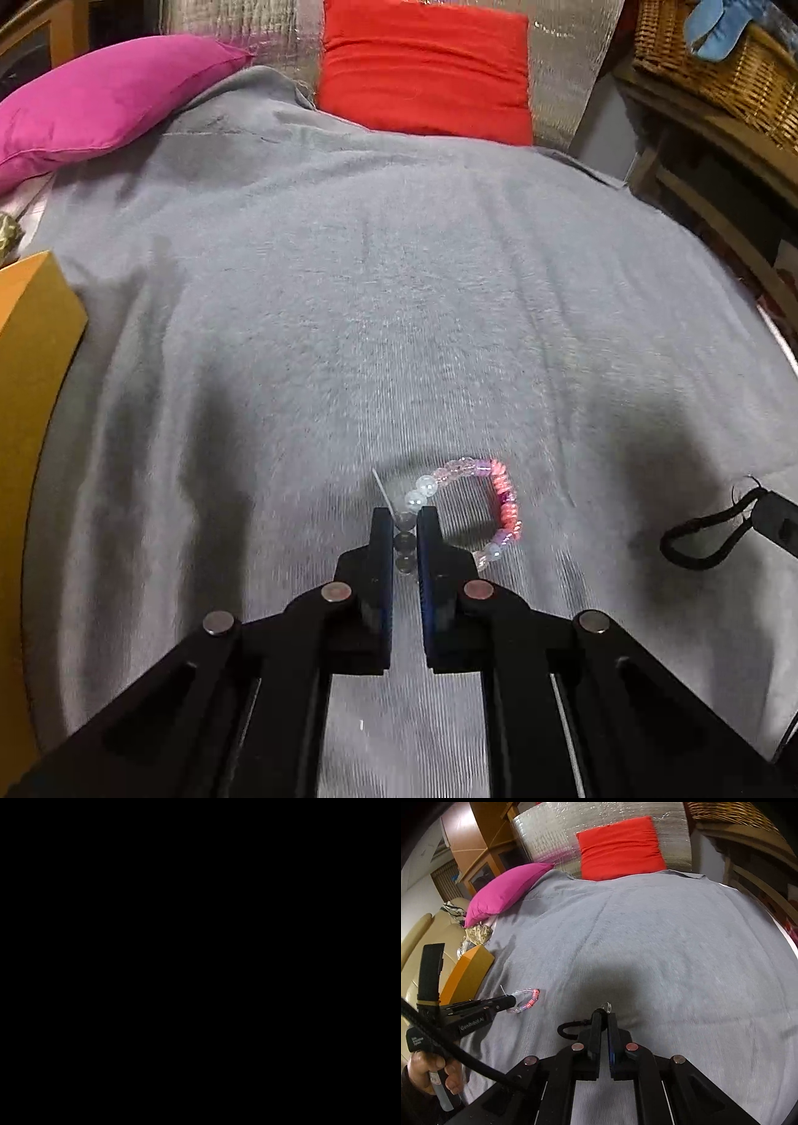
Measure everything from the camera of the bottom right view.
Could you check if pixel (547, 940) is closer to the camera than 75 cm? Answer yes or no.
Yes.
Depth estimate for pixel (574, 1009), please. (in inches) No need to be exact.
Somewhere near 7 in.
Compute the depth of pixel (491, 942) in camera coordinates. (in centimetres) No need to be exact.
It's 48 cm away.
